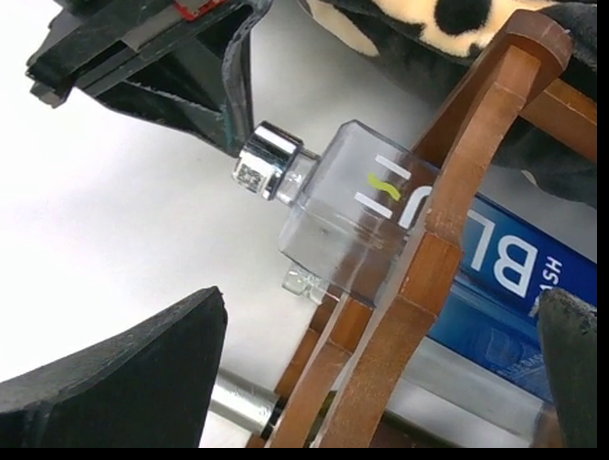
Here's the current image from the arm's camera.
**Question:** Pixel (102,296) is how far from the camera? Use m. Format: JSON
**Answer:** {"value_m": 0.414}

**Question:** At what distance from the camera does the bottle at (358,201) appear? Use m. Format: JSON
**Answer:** {"value_m": 0.252}

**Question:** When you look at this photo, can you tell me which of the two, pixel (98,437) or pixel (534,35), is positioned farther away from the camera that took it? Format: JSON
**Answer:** {"value": "pixel (534,35)"}

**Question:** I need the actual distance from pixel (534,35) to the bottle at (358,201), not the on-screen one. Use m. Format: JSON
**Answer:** {"value_m": 0.101}

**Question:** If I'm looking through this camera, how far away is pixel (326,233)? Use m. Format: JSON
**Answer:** {"value_m": 0.262}

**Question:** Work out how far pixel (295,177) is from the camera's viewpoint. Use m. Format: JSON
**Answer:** {"value_m": 0.267}

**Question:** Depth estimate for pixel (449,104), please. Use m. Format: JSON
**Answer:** {"value_m": 0.263}

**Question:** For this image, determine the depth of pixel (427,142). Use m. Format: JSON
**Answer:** {"value_m": 0.297}

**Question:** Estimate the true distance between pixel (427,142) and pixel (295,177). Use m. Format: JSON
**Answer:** {"value_m": 0.081}

